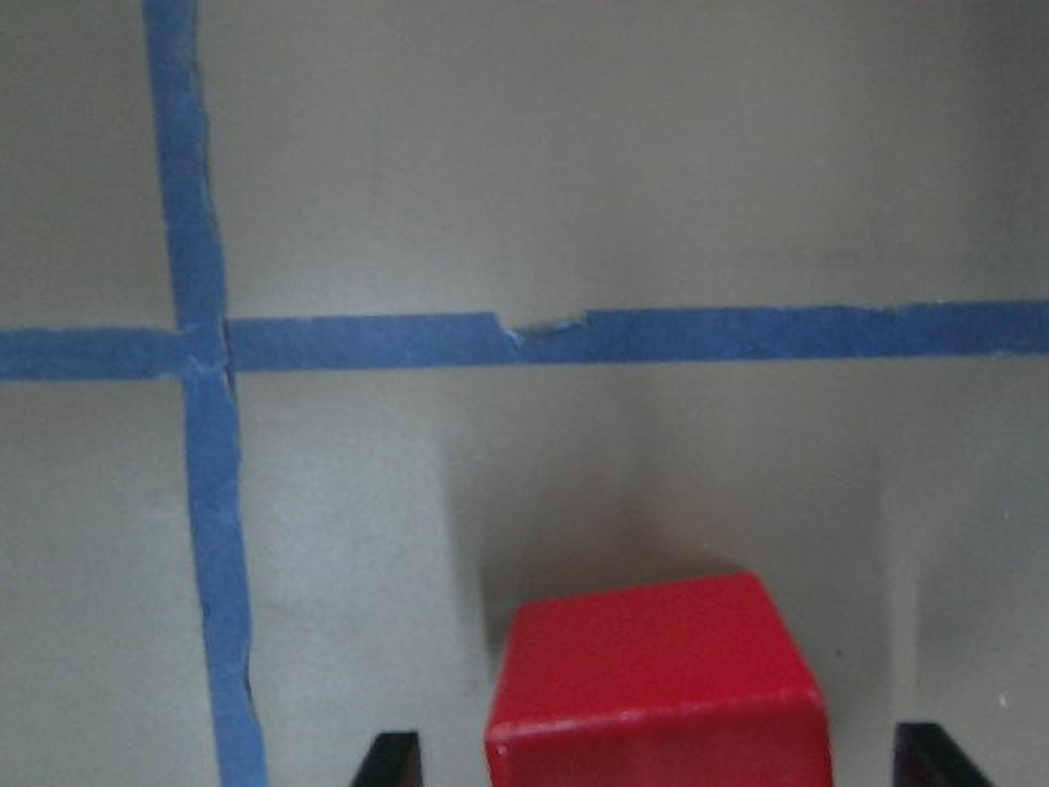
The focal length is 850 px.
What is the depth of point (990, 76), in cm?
14.9
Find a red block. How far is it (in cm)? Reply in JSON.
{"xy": [656, 730], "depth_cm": 11.7}
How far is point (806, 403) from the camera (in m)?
0.161
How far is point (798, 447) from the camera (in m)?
0.162
